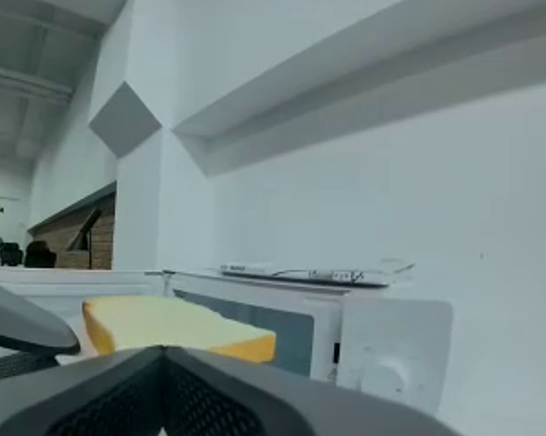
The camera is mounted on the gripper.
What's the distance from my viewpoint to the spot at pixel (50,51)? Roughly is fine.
6 ft

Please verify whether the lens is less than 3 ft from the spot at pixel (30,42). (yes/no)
no

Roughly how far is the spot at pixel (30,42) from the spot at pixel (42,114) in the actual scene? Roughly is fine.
5 ft

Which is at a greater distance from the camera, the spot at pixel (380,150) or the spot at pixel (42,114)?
the spot at pixel (42,114)

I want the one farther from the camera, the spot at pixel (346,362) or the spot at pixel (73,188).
the spot at pixel (73,188)

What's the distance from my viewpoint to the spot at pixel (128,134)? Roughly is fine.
3 ft

